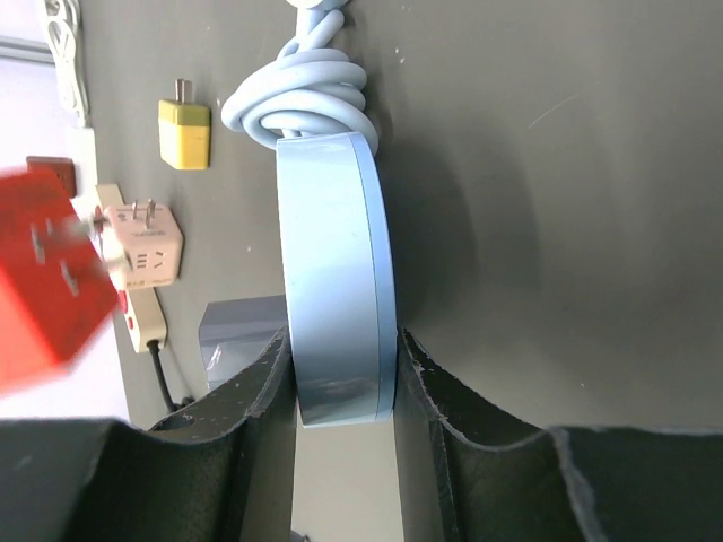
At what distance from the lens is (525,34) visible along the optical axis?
0.130 meters

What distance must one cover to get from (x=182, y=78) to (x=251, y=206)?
15.3cm

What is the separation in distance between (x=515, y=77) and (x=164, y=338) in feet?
1.531

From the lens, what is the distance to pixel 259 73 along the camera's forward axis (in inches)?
6.97

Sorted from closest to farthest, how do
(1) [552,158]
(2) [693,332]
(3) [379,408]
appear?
1. (3) [379,408]
2. (2) [693,332]
3. (1) [552,158]

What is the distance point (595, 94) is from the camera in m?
0.117

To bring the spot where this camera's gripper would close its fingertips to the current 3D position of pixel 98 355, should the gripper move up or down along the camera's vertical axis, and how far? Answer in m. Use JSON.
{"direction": "down", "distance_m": 0.127}

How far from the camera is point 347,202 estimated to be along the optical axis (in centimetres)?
12.2

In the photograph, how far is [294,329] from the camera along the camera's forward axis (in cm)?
11.6

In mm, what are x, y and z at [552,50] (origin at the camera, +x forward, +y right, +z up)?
(124, 54, 64)

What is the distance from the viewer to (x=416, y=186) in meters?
0.172

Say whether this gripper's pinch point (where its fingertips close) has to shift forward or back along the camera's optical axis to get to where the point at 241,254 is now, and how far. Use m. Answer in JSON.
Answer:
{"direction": "forward", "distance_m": 0.161}

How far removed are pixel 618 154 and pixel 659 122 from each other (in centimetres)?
1.1

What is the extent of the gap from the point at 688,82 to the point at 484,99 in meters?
0.057

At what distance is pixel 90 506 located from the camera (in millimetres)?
31

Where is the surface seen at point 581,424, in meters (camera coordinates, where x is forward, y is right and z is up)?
(0.132, 0.066, -0.045)

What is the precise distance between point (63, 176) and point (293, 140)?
0.705 metres

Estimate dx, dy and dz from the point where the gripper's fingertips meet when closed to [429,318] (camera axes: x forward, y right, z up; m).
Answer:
(0.026, 0.031, 0.003)

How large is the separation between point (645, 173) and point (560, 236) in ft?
0.090

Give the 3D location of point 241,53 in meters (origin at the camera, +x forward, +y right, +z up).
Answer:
(0.272, -0.074, 0.137)

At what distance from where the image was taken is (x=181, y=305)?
43.7 cm

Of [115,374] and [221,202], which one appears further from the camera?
[115,374]

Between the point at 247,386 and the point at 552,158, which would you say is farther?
the point at 552,158

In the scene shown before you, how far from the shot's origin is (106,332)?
2.676 ft

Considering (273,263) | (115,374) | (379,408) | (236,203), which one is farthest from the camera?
(115,374)

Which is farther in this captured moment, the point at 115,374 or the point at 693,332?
the point at 115,374

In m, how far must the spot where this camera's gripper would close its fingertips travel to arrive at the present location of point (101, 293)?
0.088
